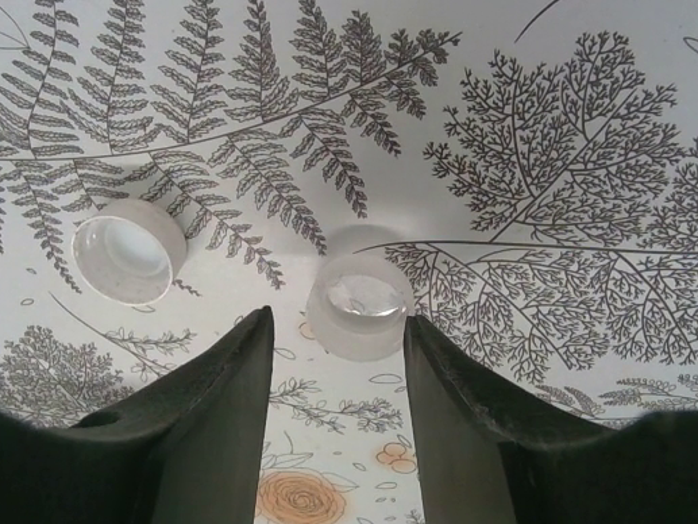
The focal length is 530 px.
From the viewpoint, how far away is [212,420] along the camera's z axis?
7.9cm

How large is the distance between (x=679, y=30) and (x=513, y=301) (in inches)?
3.23

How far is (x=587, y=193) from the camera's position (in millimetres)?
143

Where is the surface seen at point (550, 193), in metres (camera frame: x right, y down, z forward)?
(0.055, -0.019, 0.144)

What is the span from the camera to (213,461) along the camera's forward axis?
0.265 feet

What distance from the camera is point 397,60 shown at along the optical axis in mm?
131

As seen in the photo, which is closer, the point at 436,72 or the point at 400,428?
the point at 436,72

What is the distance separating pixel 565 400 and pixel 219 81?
14.9cm

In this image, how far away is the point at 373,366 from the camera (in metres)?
0.18

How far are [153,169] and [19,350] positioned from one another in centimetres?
10.2

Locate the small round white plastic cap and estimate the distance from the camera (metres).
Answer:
[358,309], 0.171 metres

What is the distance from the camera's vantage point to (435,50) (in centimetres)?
12.9

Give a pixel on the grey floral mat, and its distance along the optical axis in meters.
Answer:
(612,135), 0.134 meters

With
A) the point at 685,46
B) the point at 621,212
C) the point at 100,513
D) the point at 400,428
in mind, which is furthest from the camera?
the point at 400,428

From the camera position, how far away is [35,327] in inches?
7.58

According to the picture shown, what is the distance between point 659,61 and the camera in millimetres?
124

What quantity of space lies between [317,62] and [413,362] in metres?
0.08

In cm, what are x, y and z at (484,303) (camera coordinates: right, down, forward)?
(4.2, 1.3, 16.4)

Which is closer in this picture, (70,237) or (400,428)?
(70,237)
